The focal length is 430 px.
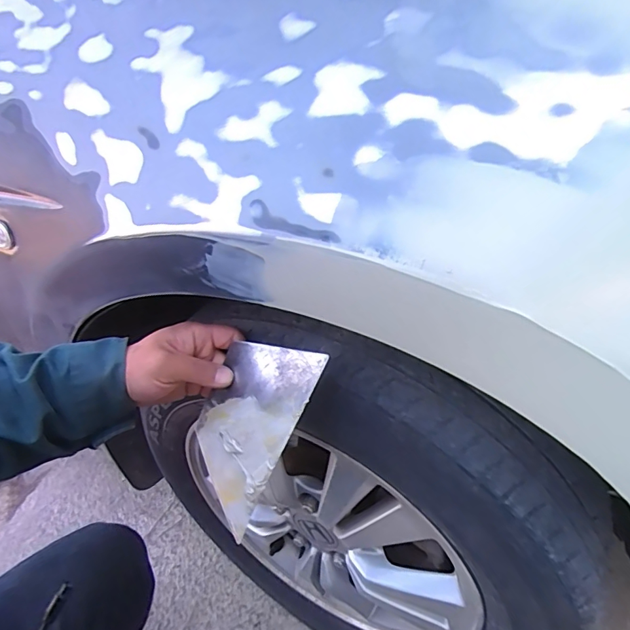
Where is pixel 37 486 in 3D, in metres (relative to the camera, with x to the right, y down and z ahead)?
(-0.694, 0.429, 1.078)

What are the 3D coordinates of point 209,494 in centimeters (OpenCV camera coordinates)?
(-16.9, 28.9, 69.6)

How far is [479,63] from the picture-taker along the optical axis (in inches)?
10.57

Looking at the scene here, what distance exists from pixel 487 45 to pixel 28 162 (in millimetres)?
424

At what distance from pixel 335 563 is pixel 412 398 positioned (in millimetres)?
361

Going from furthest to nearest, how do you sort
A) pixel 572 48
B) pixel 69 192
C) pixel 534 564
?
pixel 69 192
pixel 534 564
pixel 572 48

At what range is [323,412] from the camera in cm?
40.6

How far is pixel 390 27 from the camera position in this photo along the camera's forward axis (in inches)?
11.38

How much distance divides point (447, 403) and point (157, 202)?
291 millimetres

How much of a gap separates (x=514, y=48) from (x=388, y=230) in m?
0.14

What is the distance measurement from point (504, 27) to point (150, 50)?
0.27m

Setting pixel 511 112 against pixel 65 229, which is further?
pixel 65 229

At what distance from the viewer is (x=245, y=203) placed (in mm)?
304

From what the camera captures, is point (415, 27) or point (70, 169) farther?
point (70, 169)

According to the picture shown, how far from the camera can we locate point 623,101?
240mm

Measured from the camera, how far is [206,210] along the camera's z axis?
320mm

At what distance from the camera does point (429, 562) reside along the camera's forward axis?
0.52 metres

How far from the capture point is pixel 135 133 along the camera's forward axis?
350mm

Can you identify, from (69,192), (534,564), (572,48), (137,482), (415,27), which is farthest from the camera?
(137,482)

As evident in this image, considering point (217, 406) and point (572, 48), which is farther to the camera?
point (217, 406)

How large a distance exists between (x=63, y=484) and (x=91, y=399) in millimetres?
870

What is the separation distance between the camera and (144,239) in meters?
0.36

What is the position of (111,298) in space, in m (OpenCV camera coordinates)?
(-0.200, -0.016, 0.424)
